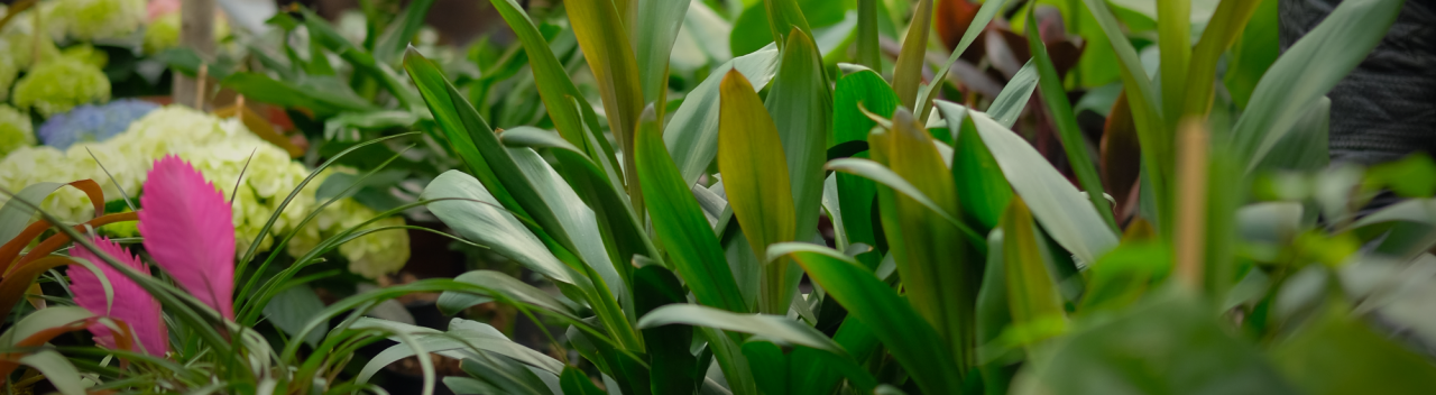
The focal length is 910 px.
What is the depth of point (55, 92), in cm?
102.0
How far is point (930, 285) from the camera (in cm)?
39.6
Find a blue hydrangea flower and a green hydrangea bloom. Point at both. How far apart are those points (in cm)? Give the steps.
Blue hydrangea flower: pixel (92, 122), depth ≈ 98.7 cm
Green hydrangea bloom: pixel (61, 86), depth ≈ 102.0 cm
Gap in the image plane ≈ 7.3 cm
Depth gap = 102.0 − 98.7 = 3.3 cm
Distance = √(gap in the image plane² + depth gap²) = √(7.3² + 3.3²) = 8.0 cm
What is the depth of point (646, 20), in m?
0.520
